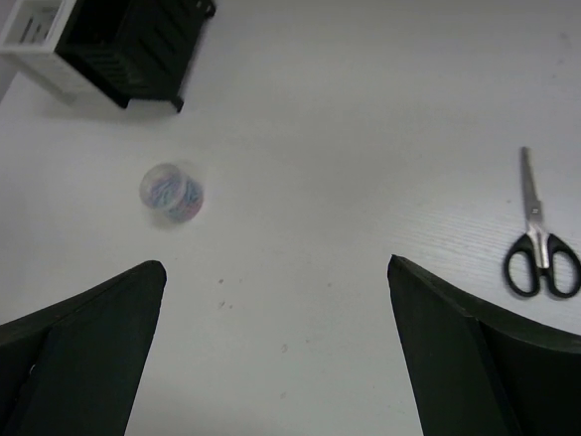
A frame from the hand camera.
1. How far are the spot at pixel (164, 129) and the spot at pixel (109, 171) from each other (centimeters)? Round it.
10 cm.
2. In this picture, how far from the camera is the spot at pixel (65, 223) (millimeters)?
553 mm.
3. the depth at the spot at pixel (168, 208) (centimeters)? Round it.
46 cm.
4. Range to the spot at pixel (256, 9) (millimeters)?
574 mm.
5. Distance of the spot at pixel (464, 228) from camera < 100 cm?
Yes.
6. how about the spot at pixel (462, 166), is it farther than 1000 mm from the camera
No.
